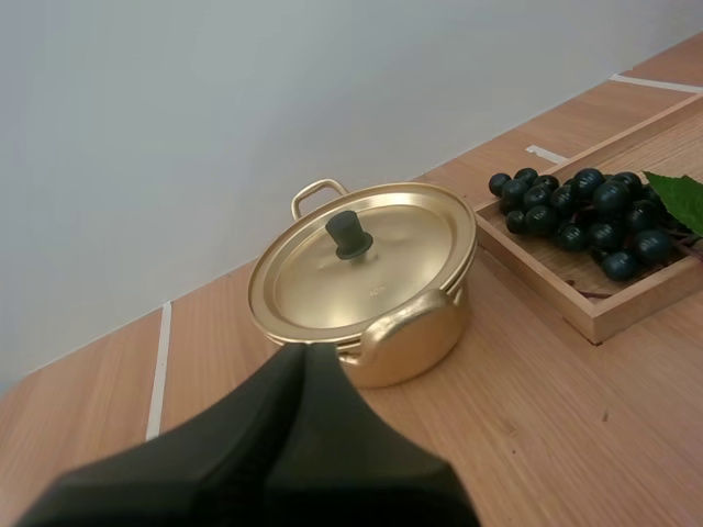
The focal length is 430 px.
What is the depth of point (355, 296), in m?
0.27
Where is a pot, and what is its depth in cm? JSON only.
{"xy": [365, 277], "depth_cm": 27.5}
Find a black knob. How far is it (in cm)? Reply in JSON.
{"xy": [345, 230], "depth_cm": 28.5}
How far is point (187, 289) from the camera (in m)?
0.51
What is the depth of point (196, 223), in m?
0.47
